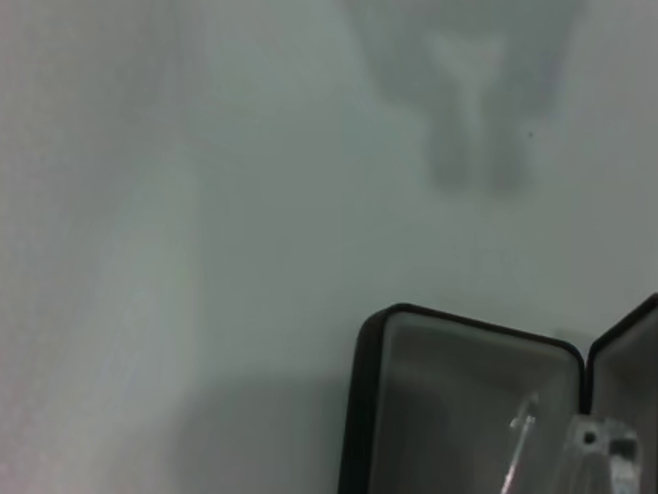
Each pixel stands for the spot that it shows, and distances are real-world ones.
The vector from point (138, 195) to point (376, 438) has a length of 8.7 cm.
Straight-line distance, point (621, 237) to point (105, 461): 17.7 cm.
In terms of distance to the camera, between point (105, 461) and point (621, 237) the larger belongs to point (621, 237).
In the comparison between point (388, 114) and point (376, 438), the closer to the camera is point (376, 438).
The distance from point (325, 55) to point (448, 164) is 4.9 cm.
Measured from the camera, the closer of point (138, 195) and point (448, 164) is point (138, 195).
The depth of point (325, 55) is 27.2 cm.
